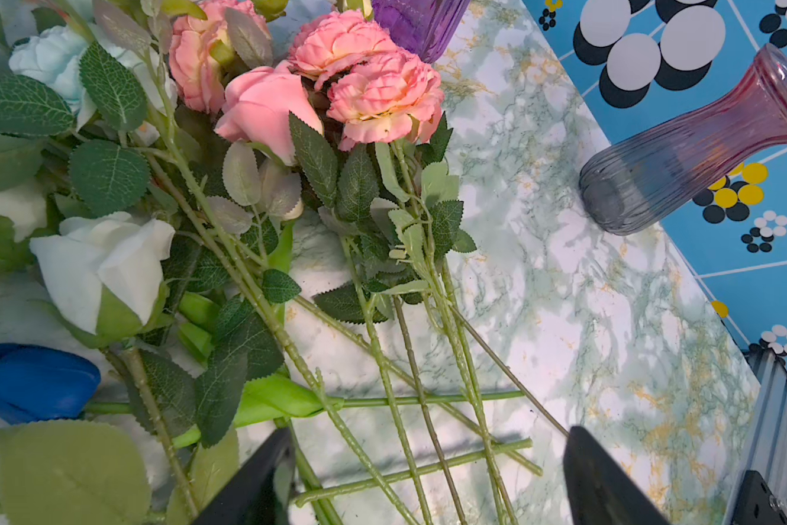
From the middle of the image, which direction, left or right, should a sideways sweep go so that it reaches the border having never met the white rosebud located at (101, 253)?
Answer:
Right.
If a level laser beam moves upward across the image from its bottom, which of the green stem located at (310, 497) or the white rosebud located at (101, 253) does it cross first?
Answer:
The green stem.
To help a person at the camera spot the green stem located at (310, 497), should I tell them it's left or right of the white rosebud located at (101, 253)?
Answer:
Right.
